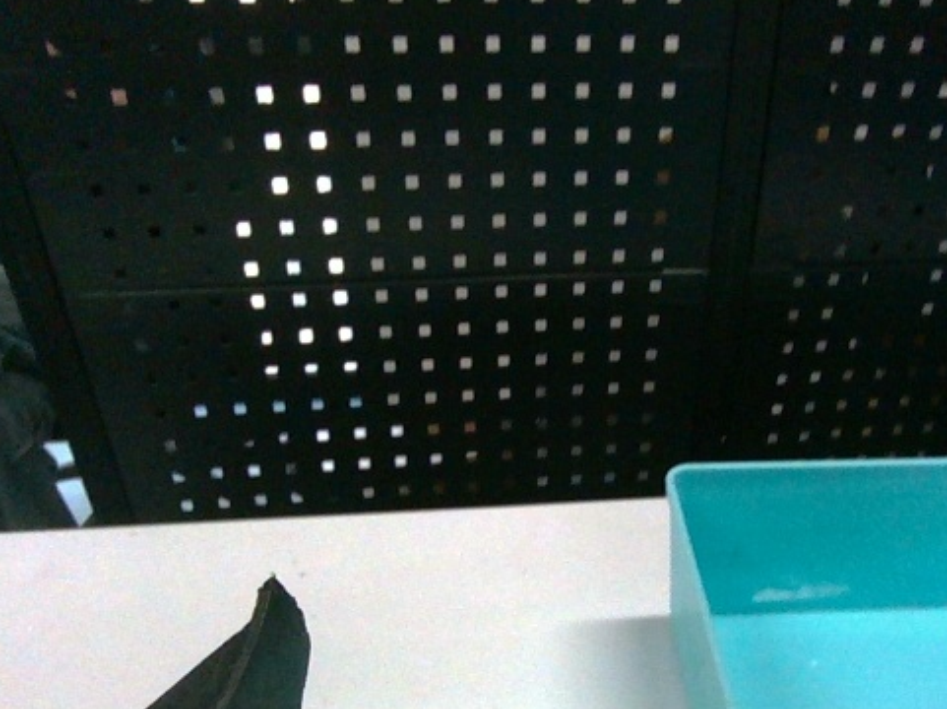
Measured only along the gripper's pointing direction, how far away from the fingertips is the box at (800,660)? about 232 millimetres
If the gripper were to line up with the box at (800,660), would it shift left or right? right
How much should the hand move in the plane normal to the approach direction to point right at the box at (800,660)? right 114 millimetres / down 243 millimetres
